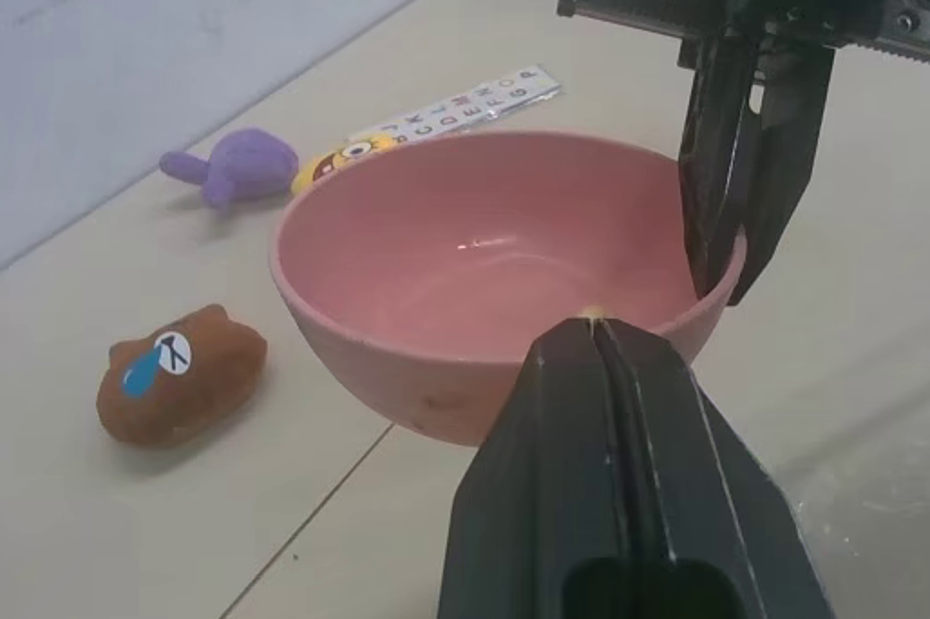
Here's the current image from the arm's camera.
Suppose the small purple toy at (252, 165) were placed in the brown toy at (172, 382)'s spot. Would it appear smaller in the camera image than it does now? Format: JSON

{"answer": "no"}

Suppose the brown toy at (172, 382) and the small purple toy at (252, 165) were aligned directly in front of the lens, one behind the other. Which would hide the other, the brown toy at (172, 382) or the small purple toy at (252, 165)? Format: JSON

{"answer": "the brown toy"}

